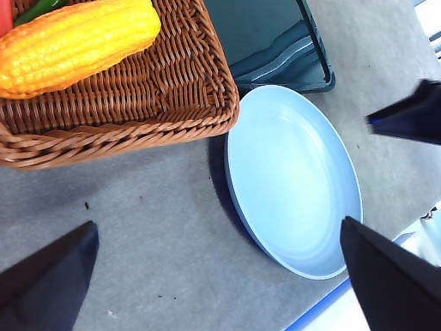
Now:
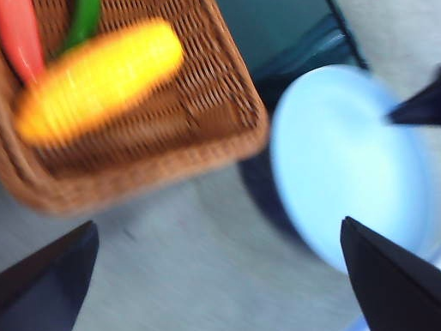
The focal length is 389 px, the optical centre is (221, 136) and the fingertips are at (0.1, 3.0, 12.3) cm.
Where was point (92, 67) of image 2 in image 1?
[64, 25]
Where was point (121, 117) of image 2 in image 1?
[89, 85]
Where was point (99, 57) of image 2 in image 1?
[72, 16]
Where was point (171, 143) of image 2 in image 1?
[139, 118]
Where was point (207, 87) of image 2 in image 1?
[181, 66]
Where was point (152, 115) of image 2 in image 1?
[122, 89]
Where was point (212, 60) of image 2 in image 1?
[188, 39]
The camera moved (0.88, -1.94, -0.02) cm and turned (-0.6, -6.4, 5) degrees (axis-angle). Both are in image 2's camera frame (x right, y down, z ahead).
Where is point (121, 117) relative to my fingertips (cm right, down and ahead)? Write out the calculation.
Match in image 1: (89, 85)
Lens distortion: small
With the camera's turn undone = (89, 85) rotated by (0.6, 6.4, -5) degrees = (132, 92)
Parallax in y = 92 - 117 = -25 px
Pixels from centre = 92 - 136 = -44 px
Depth = (focal length * move down - pixels from centre * move ahead) / parallax = (389 * (-1.94) - (-44) * (-0.02)) / (-25) = (-754.66 - 0.88) / (-25) = -755.54 / (-25) = 30.2 cm
Right of the camera = (x - centre x) * depth / focal length = (121 - 221) * 30.2 / 389 = -7.8 cm
Down from the camera = (y - centre y) * depth / focal length = (117 - 136) * 30.2 / 389 = -1.5 cm
Offset = (right, down, depth) - fingertips = (-7.8, -1.5, 30.2) - (0.1, 3.0, 12.3) = (-7.9, -4.5, 17.9) cm
Between the fingers? no
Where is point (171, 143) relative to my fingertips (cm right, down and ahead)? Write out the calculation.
Match in image 1: (139, 118)
Lens distortion: small
With the camera's turn undone = (139, 118) rotated by (0.6, 6.4, -5) degrees = (182, 119)
Parallax in y = 119 - 143 = -24 px
Pixels from centre = 119 - 136 = -17 px
Depth = (focal length * move down - pixels from centre * move ahead) / parallax = (389 * (-1.94) - (-17) * (-0.02)) / (-24) = (-754.66 - 0.34) / (-24) = -755 / (-24) = 31.5 cm
Right of the camera = (x - centre x) * depth / focal length = (171 - 221) * 31.5 / 389 = -4.0 cm
Down from the camera = (y - centre y) * depth / focal length = (143 - 136) * 31.5 / 389 = 0.6 cm
Offset = (right, down, depth) - fingertips = (-4.0, 0.6, 31.5) - (0.1, 3.0, 12.3) = (-4.1, -2.4, 19.2) cm
Between the fingers? no
